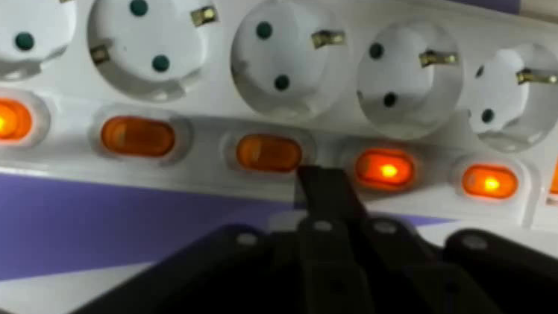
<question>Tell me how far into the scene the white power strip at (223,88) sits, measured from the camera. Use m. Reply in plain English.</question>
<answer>Looks like 0.166 m.</answer>
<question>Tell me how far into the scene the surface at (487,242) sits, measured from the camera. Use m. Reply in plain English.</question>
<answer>Looks like 0.125 m.</answer>
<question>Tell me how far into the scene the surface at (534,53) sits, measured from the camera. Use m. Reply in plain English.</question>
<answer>Looks like 0.204 m.</answer>
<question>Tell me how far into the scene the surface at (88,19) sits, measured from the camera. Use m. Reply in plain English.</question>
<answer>Looks like 0.149 m.</answer>
